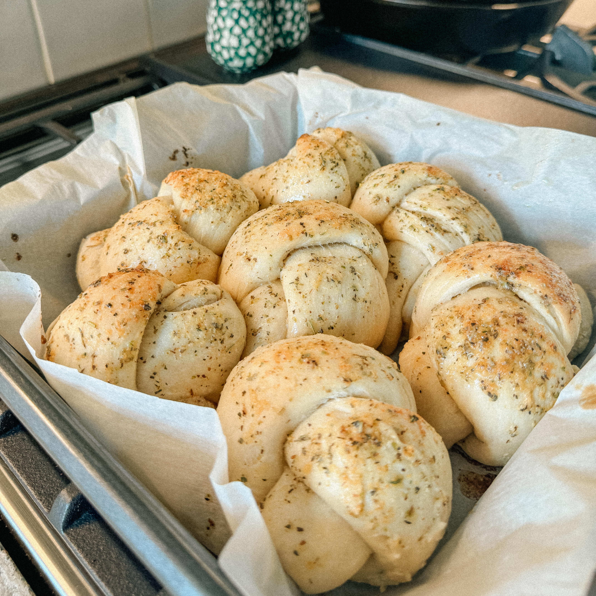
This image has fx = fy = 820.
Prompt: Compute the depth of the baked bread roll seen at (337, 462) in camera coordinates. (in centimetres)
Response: It's about 27.0 cm away.

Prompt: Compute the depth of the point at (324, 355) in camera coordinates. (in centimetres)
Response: It's about 29.6 cm away.

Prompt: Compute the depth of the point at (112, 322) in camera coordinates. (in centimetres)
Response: It's about 30.8 cm away.

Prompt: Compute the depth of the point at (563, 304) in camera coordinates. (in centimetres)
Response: It's about 32.2 cm away.

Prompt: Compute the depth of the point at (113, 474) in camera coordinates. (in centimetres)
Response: It's about 26.0 cm away.

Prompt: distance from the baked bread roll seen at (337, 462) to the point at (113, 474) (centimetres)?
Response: I'd say 7.3 cm.

